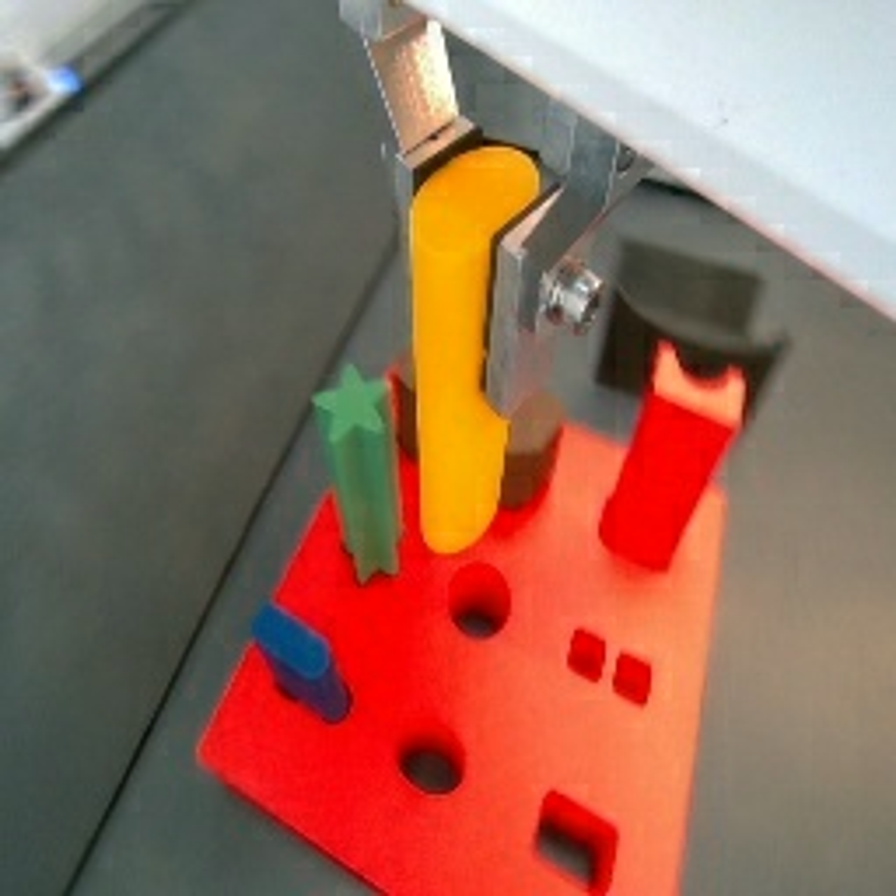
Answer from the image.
**Question:** Ranking the green star-topped post and the red board by distance from the camera, which comes out farther?
**Answer:** The red board.

**Question:** Could you tell me how long the green star-topped post is in the real world?
**Answer:** 10.1 cm.

**Question:** What distance is the short blue block from the camera at?
**Answer:** 24.3 cm.

**Question:** How wide do my fingers need to spread to hold the green star-topped post?
**Answer:** 2.8 cm.

